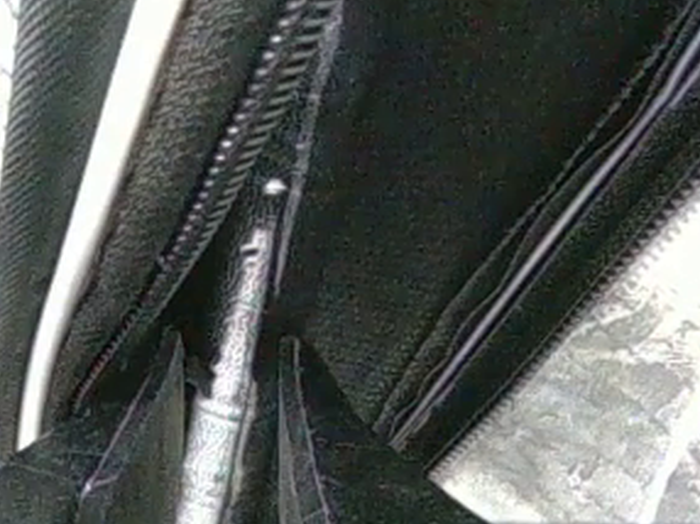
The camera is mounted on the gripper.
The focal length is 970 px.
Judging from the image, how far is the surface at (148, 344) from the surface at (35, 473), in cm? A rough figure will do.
4 centimetres
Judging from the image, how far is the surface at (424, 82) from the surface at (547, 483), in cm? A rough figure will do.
6 centimetres
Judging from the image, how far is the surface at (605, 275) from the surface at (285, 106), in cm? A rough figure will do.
5 centimetres
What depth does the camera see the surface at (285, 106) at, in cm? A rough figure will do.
11 centimetres
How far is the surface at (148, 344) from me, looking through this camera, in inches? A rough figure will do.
5 inches
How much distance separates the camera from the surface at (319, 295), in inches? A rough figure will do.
6 inches
